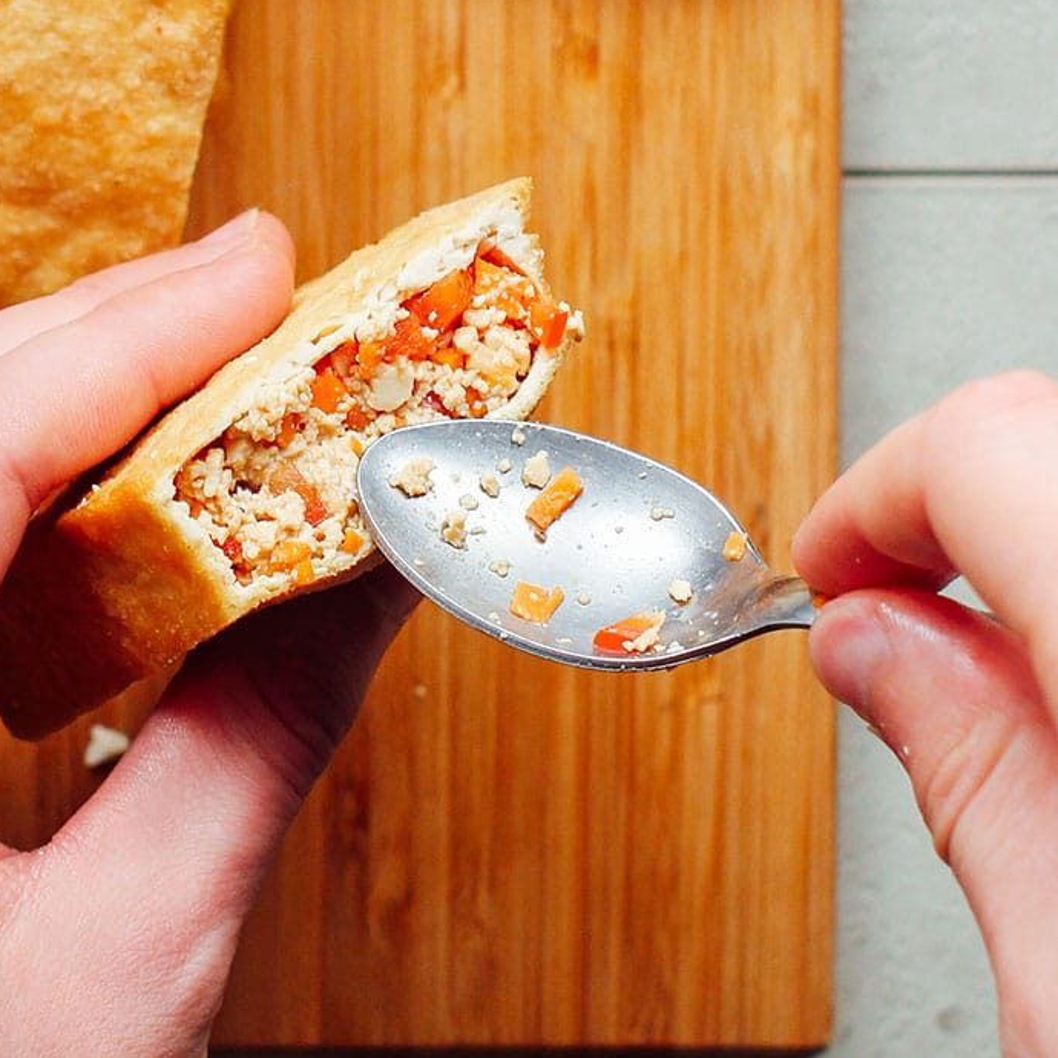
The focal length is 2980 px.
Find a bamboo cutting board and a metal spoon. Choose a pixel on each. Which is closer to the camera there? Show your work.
Bamboo cutting board: pixel (379, 124), depth: about 45.2 cm
Metal spoon: pixel (583, 552), depth: about 37.2 cm
Depths: 37.2 < 45.2
Answer: metal spoon
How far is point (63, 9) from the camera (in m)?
0.414
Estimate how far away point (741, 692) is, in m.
0.457
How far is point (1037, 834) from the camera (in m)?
0.309
